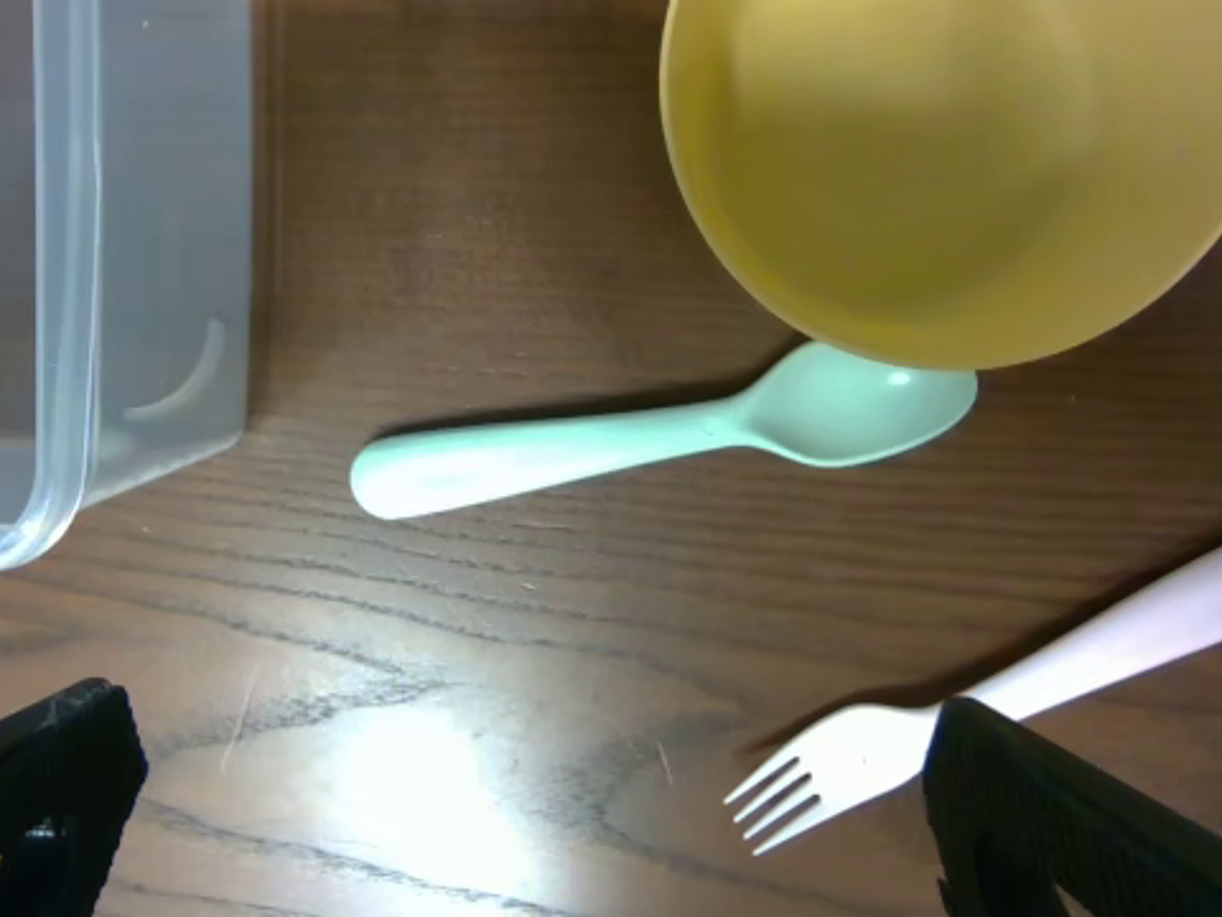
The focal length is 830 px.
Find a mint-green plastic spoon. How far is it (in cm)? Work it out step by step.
Position in the image: (836, 411)
Edges: (357, 459), (976, 388)
Apparent span = sqrt((976 - 357)^2 + (459 - 388)^2) = 623 px
True span: about 16.0 cm
Depth = focal length * true span / apparent span = 830 * 16.0 / 623 = 21.3 cm
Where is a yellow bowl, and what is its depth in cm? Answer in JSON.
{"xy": [966, 164], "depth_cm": 20.4}
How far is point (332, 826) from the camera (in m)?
0.243
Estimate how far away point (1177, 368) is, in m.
0.206
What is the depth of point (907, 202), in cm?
20.7
